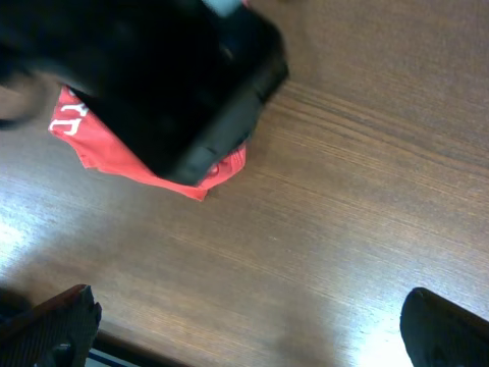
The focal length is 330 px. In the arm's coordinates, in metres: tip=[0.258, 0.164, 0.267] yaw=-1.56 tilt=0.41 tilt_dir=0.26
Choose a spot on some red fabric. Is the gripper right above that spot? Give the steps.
Red fabric: at (78, 127)
Where the gripper would land: (276, 206)
Error right in the picture ≈ -0.202 m
Error up in the picture ≈ 0.083 m
Picture right, in the arm's axes = (cos(yaw), sin(yaw)) = (cos(-1.56), sin(-1.56)) = (0.011, -1.000)
Picture up, in the arm's axes = (-sin(yaw), cos(yaw)) = (1.000, 0.011)
Move = error right · picture right + error up · picture up = -0.202 · (0.011, -1.000) + 0.083 · (1.000, 0.011) = (0.081, 0.203) m
Target = tip + move = (0.258, 0.164) + (0.081, 0.203) = (0.339, 0.367) m
Length of the move = √(0.081² + 0.203²) = 0.219 m
Lined up (within 0.02 m)? 0.219 ≥ 0.02, so no
